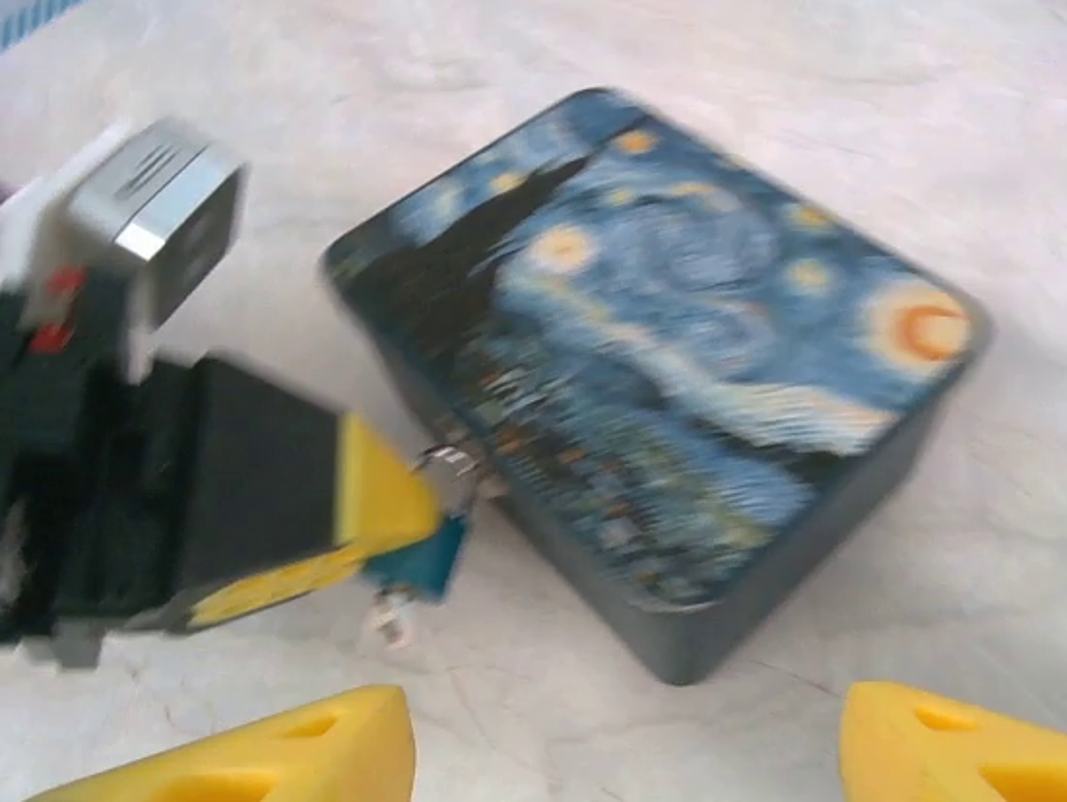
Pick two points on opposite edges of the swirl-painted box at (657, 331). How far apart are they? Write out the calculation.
Actual span ≈ 12.9 cm
Edges: (499, 479), (801, 199)
Apparent span = √((801 - 499)² + (479 - 199)²) = 412 px
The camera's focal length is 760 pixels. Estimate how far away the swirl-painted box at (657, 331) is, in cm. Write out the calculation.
Depth = focal length · actual span / apparent span = 760 · 12.9 / 412 = 23.8 cm
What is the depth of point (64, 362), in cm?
14.8
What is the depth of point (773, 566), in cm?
19.4
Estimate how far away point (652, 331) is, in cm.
22.2
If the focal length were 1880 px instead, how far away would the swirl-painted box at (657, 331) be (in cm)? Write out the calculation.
Depth = focal length · actual span / apparent span = 1880 · 12.9 / 412 = 58.9 cm
